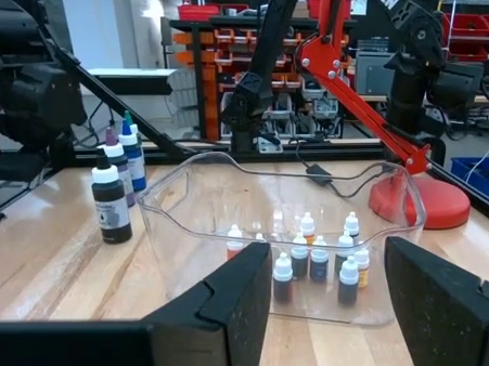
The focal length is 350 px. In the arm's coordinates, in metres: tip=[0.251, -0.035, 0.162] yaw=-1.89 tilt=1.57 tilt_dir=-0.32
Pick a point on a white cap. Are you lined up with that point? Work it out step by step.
White cap: at (283, 273)
Spot straight below the gripper: below the picture
Gap right in the picture ≈ -0.020 m
Gap up in the picture ≈ 0.161 m
Picture right, in the arm's axes = (cos(yaw), sin(yaw)) = (cos(-1.89), sin(-1.89)) = (-0.314, -0.949)
Picture up, in the arm's axes = (-sin(yaw), cos(yaw)) = (0.949, -0.314)
Move = gap right × picture right + gap up × picture up = -0.020 × (-0.314, -0.949) + 0.161 × (0.949, -0.314) = (0.159, -0.032) m
Goal = tip + move = (0.251, -0.035) + (0.159, -0.032) = (0.410, -0.067) m
Distance to move = √(0.159² + (-0.032)²) = 0.162 m
Lined up (within 0.02 m)? 0.162 ≥ 0.02, so no
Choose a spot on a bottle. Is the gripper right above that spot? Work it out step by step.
Bottle: at (106, 186)
Spot straight below the gripper: below the picture
Gap right in the picture ≈ -0.237 m
Gap up in the picture ≈ 0.294 m
Picture right, in the arm's axes = (cos(yaw), sin(yaw)) = (cos(-1.89), sin(-1.89)) = (-0.314, -0.949)
Picture up, in the arm's axes = (-sin(yaw), cos(yaw)) = (0.949, -0.314)
Move = gap right × picture right + gap up × picture up = -0.237 × (-0.314, -0.949) + 0.294 × (0.949, -0.314) = (0.353, 0.133) m
Goal = tip + move = (0.251, -0.035) + (0.353, 0.133) = (0.604, 0.098) m
Distance to move = √(0.353² + 0.133²) = 0.377 m
Lined up (within 0.02 m)? 0.377 ≥ 0.02, so no
